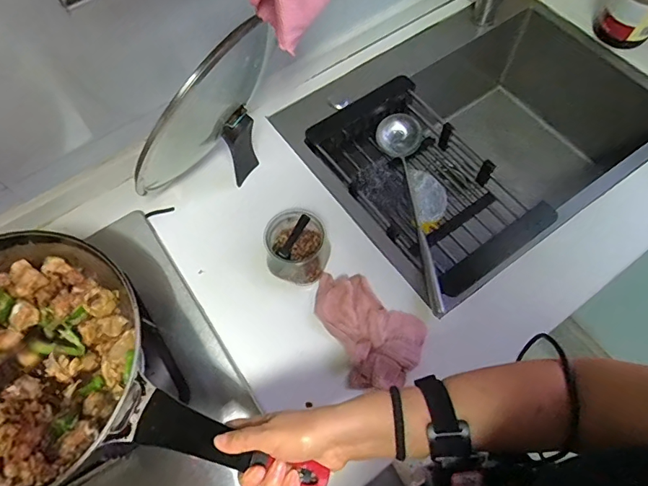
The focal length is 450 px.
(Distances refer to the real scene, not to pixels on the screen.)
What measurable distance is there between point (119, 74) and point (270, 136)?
0.849ft

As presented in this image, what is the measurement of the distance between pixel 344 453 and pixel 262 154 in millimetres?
511

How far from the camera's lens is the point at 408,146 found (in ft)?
2.905

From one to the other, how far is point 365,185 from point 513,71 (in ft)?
1.856

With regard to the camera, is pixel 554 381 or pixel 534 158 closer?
pixel 554 381

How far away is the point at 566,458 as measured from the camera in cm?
37.5

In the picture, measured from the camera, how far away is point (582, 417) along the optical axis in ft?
1.230

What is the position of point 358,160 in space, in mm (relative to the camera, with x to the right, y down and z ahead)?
(69, -163, 888)

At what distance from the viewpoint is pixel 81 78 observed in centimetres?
71.7

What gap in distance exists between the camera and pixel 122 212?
716 millimetres

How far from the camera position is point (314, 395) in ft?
1.981

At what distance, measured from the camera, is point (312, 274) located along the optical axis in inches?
25.89

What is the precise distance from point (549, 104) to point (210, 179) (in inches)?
33.45

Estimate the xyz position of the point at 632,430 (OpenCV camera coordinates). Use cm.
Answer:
(24.4, 14.9, 35.7)

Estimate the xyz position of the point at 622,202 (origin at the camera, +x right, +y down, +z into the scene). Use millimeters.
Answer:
(496, -67, 749)

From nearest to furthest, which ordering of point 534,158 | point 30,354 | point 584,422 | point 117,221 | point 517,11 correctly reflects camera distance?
point 584,422, point 30,354, point 117,221, point 517,11, point 534,158

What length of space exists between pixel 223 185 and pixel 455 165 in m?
0.429

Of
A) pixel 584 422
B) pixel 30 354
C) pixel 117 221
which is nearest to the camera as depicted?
pixel 584 422

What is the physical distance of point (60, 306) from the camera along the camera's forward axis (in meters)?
0.545

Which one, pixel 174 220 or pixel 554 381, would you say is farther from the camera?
pixel 174 220

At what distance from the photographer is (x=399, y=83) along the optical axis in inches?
33.97

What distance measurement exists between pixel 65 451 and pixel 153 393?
10.7 cm
